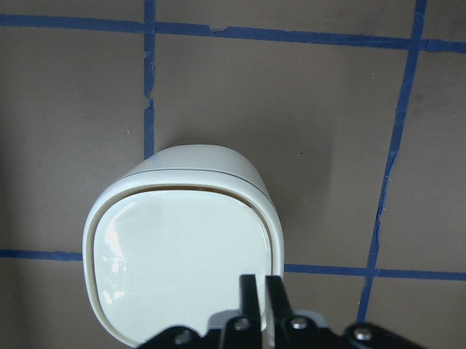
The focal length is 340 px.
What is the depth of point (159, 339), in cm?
10.5
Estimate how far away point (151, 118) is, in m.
0.33
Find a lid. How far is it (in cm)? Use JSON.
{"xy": [173, 250], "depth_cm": 21.3}
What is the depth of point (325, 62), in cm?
31.5
